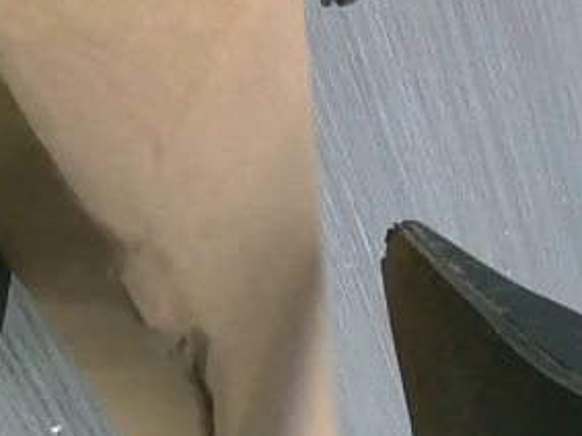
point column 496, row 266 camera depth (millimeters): 428
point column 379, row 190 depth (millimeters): 359
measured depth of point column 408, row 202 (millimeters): 373
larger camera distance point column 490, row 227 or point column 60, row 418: point column 490, row 227
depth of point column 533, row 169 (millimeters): 443
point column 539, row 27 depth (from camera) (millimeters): 436
